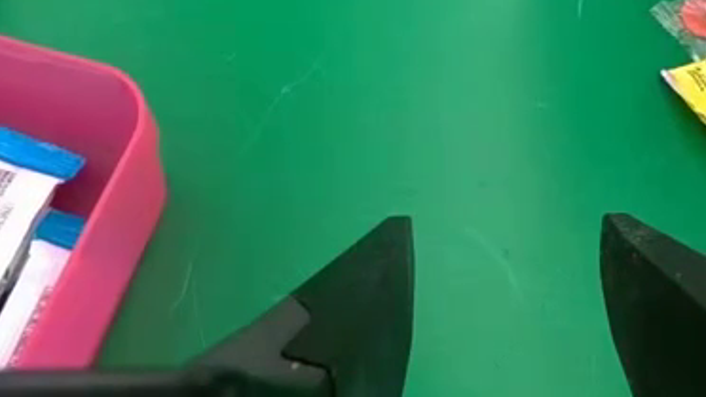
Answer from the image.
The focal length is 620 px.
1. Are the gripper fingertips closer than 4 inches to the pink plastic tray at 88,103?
Nope.
